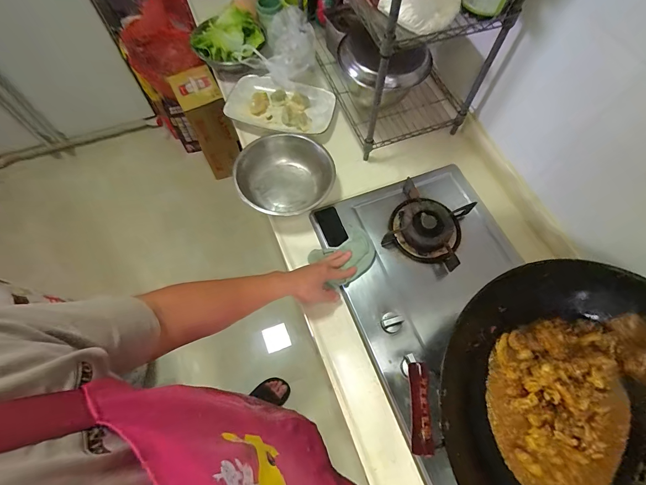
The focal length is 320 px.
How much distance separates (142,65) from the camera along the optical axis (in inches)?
60.45

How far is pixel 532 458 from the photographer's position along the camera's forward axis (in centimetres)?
49.6

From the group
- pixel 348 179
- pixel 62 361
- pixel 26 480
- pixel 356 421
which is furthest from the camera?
pixel 348 179

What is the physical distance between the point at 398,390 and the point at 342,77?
2.704 feet

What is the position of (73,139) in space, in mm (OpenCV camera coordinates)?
(-1479, -607, 1909)

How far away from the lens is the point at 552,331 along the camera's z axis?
21.77 inches

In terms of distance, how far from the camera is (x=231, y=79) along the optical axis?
3.245 ft

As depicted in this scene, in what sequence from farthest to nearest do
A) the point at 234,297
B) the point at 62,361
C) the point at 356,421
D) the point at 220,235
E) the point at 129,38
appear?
the point at 220,235 > the point at 129,38 > the point at 356,421 > the point at 234,297 > the point at 62,361

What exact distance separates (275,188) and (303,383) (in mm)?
895

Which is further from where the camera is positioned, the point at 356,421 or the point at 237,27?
the point at 237,27

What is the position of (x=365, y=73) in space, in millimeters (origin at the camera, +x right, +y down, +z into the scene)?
(99, -394, 757)

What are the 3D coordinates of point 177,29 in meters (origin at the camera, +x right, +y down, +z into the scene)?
(-0.610, -0.894, 1.357)

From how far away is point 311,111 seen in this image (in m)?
0.92

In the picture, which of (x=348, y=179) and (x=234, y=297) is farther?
(x=348, y=179)

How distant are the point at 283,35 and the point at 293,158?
361mm

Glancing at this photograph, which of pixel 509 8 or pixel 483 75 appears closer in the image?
pixel 509 8

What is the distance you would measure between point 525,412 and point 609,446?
0.12m

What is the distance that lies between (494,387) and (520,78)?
653 mm

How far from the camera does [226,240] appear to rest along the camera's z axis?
1964 millimetres

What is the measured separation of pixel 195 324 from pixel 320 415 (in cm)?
99.1

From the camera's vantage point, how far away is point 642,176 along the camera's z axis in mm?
573

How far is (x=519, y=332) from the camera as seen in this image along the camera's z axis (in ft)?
1.85

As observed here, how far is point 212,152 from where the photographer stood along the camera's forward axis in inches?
64.00
